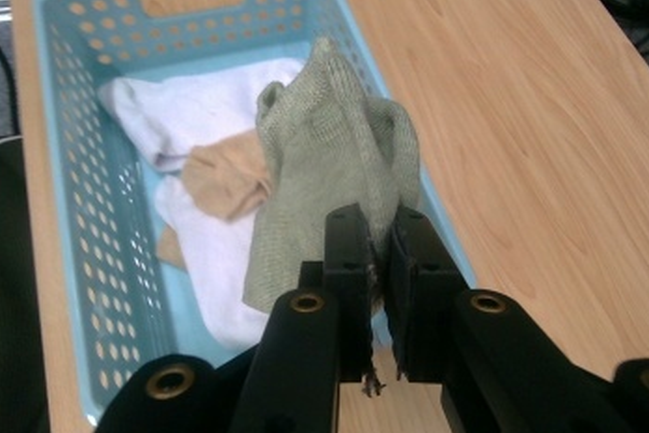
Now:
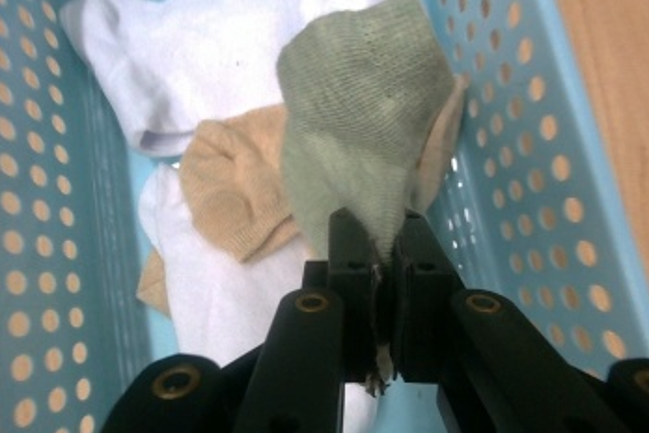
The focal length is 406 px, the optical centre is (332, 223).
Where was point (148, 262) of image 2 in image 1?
[162, 232]
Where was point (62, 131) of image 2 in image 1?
[103, 158]
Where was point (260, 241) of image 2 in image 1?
[236, 207]
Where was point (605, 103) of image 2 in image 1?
[435, 124]
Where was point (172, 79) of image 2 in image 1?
[171, 125]
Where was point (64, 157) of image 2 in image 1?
[106, 173]
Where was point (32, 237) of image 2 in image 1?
[98, 210]
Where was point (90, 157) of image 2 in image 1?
[118, 176]
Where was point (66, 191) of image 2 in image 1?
[108, 191]
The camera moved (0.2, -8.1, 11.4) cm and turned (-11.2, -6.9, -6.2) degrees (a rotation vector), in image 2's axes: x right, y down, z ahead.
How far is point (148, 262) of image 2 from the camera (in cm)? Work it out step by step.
In image 1: (162, 232)
Lens distortion: small
Corrected for the turn = (162, 232) rotated by (11.2, 6.9, 6.2) degrees = (219, 138)
Shift in y = 138 - 262 = -124 px
Pixels from centre = 138 - 223 = -85 px
Depth = (focal length * move down - pixels from centre * move ahead) / shift = (406 * (-8.1) - (-85) * 11.4) / (-124) = (-3288.6 - (-969)) / (-124) = -2319.6 / (-124) = 18.7 cm
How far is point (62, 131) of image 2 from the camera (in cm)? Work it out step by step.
In image 1: (103, 158)
Lens distortion: small
Corrected for the turn = (103, 158) rotated by (11.2, 6.9, 6.2) degrees = (165, 57)
Shift in x = 165 - 62 = 103 px
Pixels from centre = 165 - 332 = -167 px
Depth = (focal length * move right - pixels from centre * move ahead) / shift = (406 * 0.2 - (-167) * 11.4) / 103 = (81.2 - (-1903.8)) / 103 = 1985 / 103 = 19.3 cm
